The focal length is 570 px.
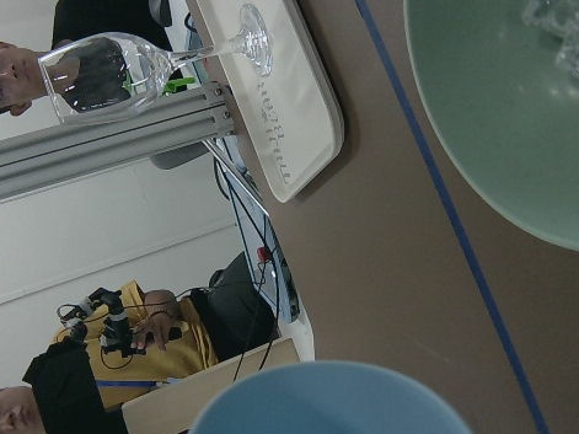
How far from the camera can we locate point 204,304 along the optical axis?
5.691 ft

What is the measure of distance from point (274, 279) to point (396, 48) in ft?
2.695

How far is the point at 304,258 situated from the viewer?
0.651 meters

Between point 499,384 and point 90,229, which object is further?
point 90,229

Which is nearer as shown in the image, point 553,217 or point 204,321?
point 553,217

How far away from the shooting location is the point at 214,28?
647 millimetres

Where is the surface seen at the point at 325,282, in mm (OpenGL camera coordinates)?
(38, -70, -613)

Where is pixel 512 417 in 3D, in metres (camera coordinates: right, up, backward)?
(0.138, -0.125, -0.358)

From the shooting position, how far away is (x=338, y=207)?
50.6 cm

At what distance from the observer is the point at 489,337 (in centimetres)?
35.1

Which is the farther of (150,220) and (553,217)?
(150,220)

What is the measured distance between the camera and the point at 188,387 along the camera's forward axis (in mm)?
1249

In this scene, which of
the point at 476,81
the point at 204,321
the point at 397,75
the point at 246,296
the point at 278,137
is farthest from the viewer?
the point at 204,321

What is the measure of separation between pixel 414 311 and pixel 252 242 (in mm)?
803

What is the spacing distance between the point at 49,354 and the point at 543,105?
1194 mm

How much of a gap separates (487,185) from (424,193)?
15.0 cm

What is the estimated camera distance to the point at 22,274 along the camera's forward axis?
243.5 centimetres

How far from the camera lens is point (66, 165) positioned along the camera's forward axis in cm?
66.8

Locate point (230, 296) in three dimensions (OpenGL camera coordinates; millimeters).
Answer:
(-162, -219, -1566)

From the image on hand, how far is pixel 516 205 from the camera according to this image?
20.4 cm

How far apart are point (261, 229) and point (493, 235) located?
0.800 metres

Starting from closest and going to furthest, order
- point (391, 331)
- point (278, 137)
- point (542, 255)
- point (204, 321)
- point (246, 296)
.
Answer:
point (542, 255), point (391, 331), point (278, 137), point (246, 296), point (204, 321)

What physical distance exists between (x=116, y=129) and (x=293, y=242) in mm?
252
